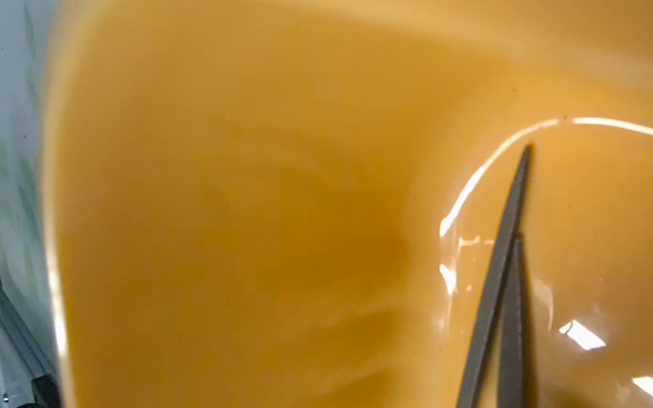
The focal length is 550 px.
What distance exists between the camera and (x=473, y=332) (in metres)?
0.105

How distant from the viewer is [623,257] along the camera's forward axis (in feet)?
0.259

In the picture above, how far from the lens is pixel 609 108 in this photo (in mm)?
75

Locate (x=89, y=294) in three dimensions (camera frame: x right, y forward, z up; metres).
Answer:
(-0.027, 0.080, -0.010)

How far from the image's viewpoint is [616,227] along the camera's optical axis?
7.9 cm

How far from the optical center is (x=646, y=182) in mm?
73

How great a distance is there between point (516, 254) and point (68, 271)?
0.066m

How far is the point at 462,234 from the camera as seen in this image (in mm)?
103

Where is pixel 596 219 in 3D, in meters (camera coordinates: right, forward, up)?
(0.044, 0.081, -0.003)

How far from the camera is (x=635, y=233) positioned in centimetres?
7.6

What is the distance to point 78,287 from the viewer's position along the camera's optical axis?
80 millimetres

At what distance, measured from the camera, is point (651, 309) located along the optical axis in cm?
7.7

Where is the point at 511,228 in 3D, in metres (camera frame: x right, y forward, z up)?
(0.033, 0.093, -0.004)

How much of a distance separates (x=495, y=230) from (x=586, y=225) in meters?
0.018
